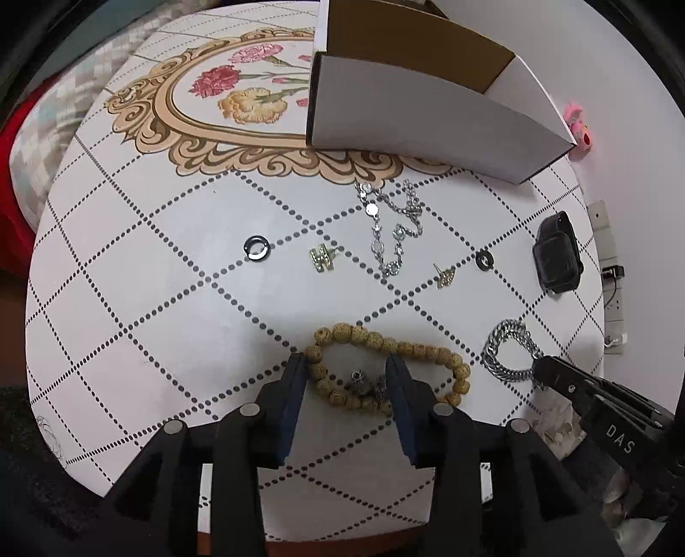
Prompt: distance camera the table near (150, 300)
No need to be exact. Say it as you would aloud.
Response: one hundred eighteen millimetres

Prompt: how far away is the open white cardboard box near (424, 112) from the camera in this shot
No need to be exact. Say it as you would aloud.
Response: one hundred thirteen millimetres

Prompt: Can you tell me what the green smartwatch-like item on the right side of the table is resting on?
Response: It's black, not green, and rests on the patterned tabletop.

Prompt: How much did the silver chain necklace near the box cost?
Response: I can't tell what the necklace cost just by looking at it.

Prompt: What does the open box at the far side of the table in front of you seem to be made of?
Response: Cardboard

